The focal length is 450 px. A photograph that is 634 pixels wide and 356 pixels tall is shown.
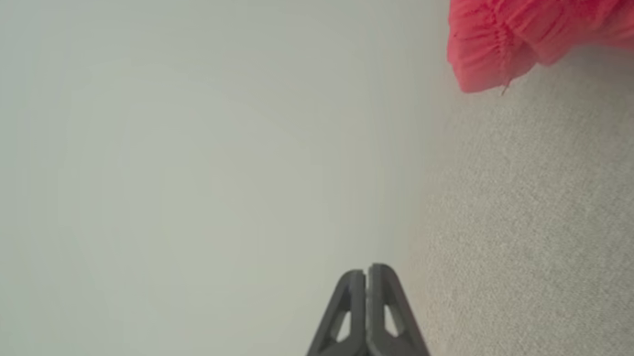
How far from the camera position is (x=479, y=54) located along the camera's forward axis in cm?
14.9

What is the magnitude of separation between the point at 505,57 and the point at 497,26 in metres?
0.011

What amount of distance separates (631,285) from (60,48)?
2.452ft

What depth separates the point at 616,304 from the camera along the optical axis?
15.2 cm

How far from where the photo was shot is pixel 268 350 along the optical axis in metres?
0.964

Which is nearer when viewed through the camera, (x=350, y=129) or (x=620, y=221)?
(x=620, y=221)

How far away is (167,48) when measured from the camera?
69.2cm

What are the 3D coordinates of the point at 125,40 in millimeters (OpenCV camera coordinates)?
(-271, -196, 683)

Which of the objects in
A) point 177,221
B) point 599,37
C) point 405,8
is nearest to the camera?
point 599,37

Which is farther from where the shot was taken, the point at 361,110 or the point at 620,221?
the point at 361,110

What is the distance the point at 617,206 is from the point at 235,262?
2.496 feet

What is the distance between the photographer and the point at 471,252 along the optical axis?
11.36 inches

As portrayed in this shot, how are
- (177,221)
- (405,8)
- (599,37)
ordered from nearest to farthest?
1. (599,37)
2. (405,8)
3. (177,221)

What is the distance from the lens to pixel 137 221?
32.09 inches

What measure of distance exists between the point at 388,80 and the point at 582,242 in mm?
558

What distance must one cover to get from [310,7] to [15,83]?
0.451 m

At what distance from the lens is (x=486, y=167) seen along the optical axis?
0.278m

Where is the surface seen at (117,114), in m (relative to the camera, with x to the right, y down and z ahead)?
(-0.306, -0.096, 0.735)

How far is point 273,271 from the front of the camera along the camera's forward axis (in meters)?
0.866

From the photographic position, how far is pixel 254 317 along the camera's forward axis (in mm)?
918

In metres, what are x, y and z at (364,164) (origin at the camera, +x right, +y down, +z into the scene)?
(0.081, -0.022, 0.766)

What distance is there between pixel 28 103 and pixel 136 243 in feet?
0.918

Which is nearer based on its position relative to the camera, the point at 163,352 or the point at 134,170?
the point at 134,170
